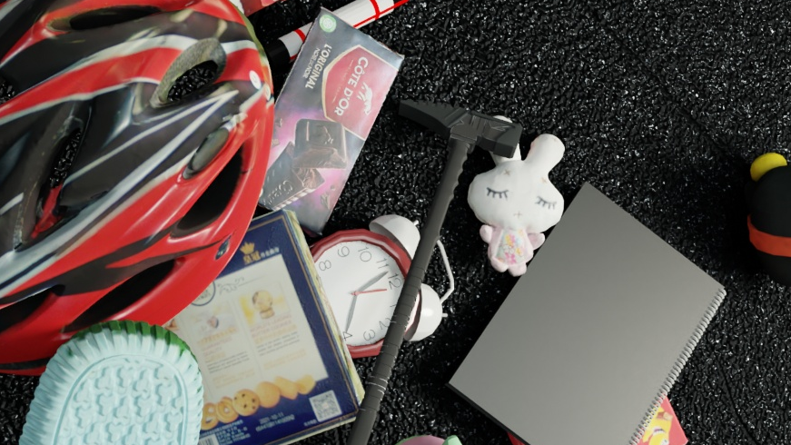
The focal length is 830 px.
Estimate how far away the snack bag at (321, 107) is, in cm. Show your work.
Edges: (357, 29), (273, 210)
Actual size ≈ 14.7 cm
Size in the image = √((357 − 273)² + (210 − 29)²) = 200 px
Depth = focal length × actual size / size in the image = 830 × 14.7 / 200 = 61.0 cm
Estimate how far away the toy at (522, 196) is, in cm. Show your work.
Edges: (562, 142), (487, 256)
Actual size ≈ 10.7 cm
Size in the image = √((562 − 487)² + (256 − 142)²) = 136 px
Depth = focal length × actual size / size in the image = 830 × 10.7 / 136 = 65.3 cm
